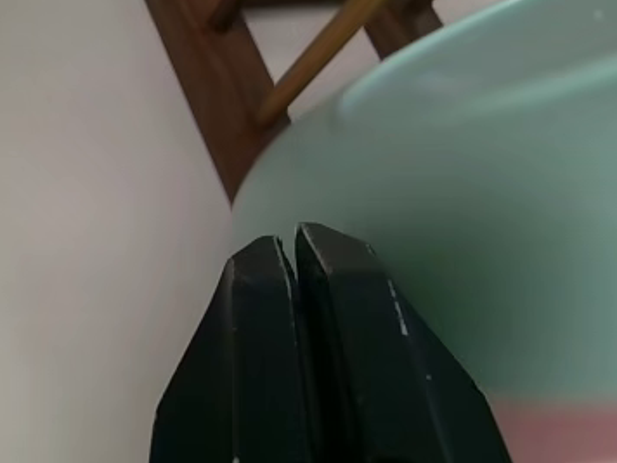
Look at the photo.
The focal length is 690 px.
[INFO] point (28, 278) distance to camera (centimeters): 17
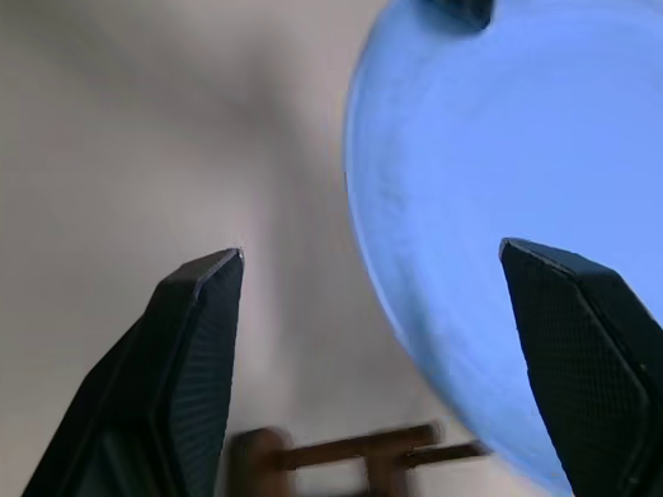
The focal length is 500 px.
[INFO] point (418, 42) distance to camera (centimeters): 15
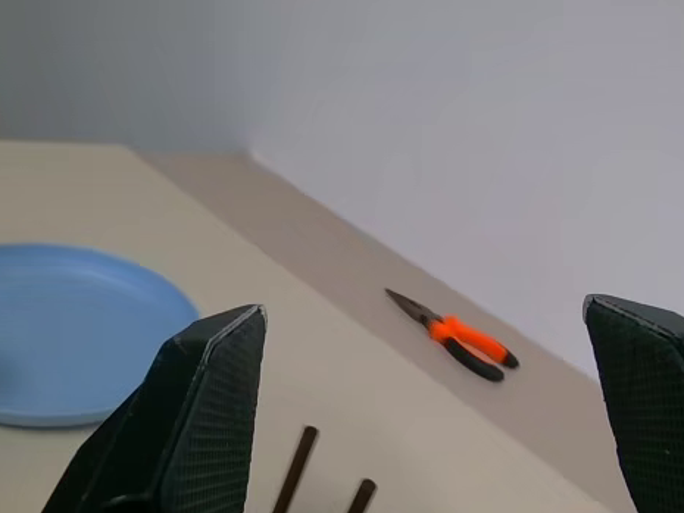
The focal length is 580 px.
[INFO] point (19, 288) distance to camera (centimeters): 42
